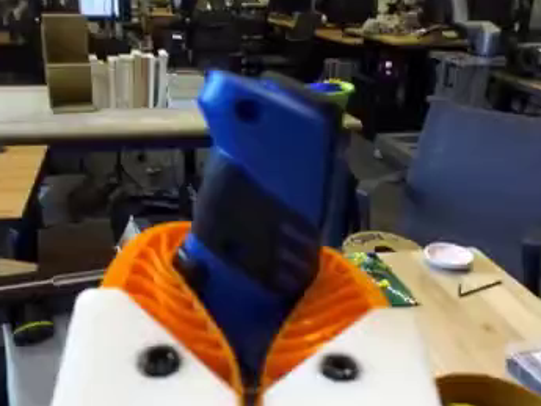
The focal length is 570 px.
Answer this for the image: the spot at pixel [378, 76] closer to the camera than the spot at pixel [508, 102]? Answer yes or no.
No.
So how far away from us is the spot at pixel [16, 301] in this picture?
About 0.28 m.
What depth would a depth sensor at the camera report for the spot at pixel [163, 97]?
About 1.89 m.
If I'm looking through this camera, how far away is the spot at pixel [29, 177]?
About 1.29 m.
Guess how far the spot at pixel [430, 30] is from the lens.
About 3.89 m.
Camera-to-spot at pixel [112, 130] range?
About 1.62 m.
